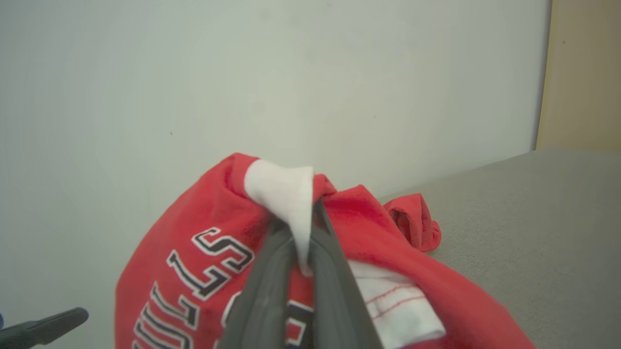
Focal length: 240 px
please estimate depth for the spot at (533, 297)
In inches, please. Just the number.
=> 10.3
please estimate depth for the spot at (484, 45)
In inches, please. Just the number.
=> 27.3
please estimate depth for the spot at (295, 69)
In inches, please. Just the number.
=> 21.9
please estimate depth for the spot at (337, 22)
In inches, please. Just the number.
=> 21.8
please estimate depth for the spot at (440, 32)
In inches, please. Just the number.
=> 25.1
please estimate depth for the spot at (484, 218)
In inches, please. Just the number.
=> 16.1
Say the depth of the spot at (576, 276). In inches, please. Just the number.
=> 10.8
